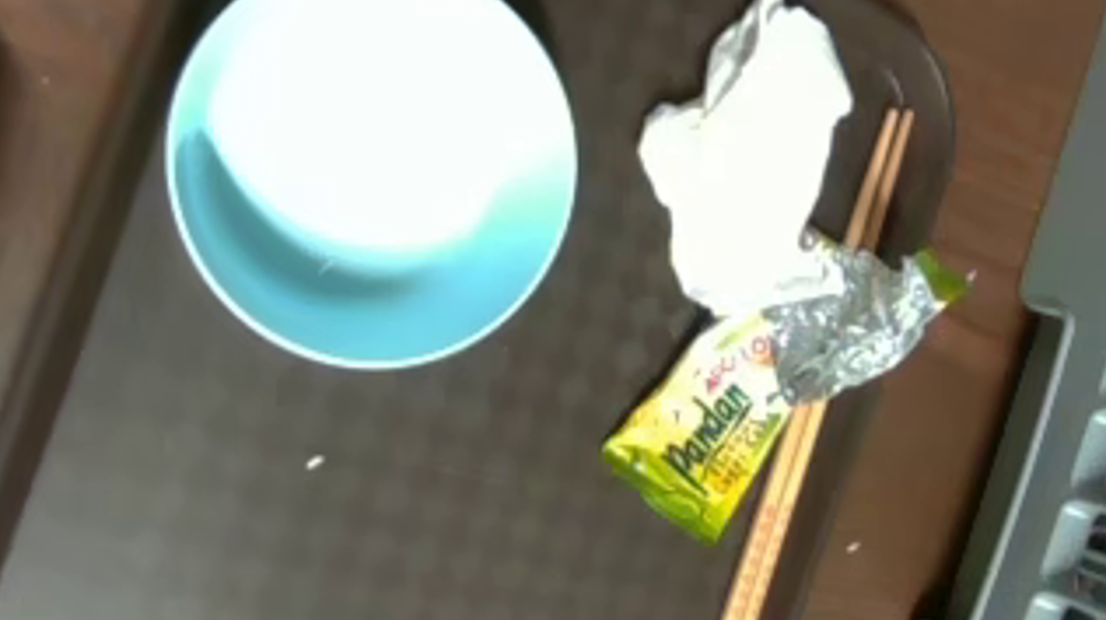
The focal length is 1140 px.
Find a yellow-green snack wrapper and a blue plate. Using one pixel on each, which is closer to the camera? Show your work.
Yellow-green snack wrapper: pixel (687, 450), depth ~ 43.5 cm
Blue plate: pixel (358, 313), depth ~ 36.2 cm
Compare the depths: 36.2 < 43.5
Closer to the camera: blue plate
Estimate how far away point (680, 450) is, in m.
0.434
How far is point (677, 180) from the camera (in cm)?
41.1
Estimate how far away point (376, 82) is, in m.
0.363
